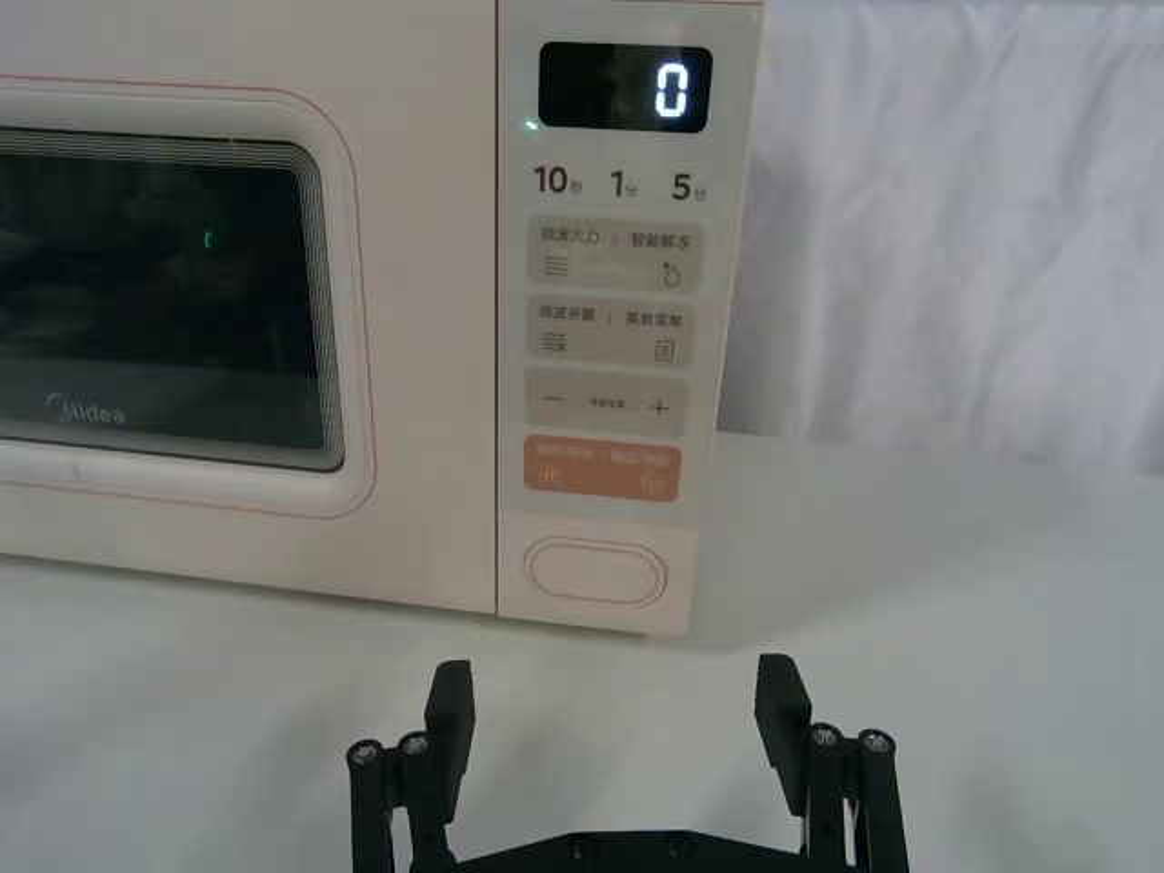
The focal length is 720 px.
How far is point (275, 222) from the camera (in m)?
0.255
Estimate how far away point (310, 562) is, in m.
0.309
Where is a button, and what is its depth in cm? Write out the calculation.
Pixel: (599, 573)
Opposite edges: (526, 563), (665, 579)
Apparent size = √((665 − 526)² + (579 − 563)²) = 140 px
Actual size ≈ 5.6 cm
Distance = focal length × actual size / apparent size = 720 × 5.6 / 140 = 28.8 cm
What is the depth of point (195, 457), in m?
0.301
